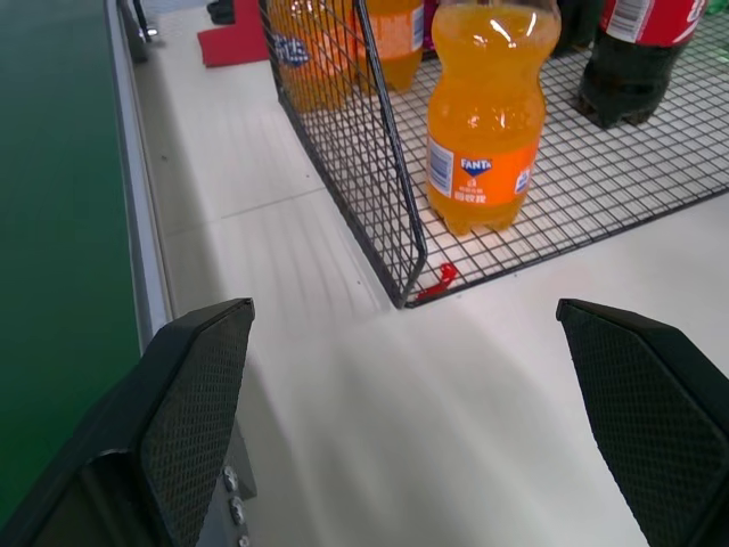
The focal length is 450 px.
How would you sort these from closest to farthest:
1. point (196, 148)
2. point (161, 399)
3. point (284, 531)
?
point (161, 399)
point (284, 531)
point (196, 148)

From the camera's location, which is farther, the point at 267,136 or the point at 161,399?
the point at 267,136

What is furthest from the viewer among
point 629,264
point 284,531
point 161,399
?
point 629,264

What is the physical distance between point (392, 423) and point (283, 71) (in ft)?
0.967

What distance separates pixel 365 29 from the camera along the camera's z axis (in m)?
0.167

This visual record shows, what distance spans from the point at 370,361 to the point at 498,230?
121 millimetres

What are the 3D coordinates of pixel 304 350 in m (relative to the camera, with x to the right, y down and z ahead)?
(-0.032, 0.041, 0.244)

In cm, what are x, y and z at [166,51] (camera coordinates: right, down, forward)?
(-21.1, -23.9, 47.8)

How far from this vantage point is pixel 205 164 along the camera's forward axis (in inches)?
13.96

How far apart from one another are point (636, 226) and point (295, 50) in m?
0.269

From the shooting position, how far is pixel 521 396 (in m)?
0.220

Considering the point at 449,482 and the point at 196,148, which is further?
the point at 196,148

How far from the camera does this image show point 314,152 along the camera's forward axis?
346mm

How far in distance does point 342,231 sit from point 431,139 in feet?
0.282

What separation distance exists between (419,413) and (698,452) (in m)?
0.165

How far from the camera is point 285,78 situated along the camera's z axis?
0.372 metres

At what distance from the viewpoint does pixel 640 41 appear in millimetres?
298

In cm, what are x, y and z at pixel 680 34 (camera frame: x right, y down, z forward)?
(20.8, -15.8, 29.3)

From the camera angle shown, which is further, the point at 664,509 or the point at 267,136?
the point at 267,136

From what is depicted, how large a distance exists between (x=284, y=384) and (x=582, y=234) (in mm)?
203

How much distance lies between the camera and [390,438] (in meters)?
0.212

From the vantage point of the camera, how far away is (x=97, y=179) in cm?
22.1

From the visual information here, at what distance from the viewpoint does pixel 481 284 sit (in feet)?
0.866
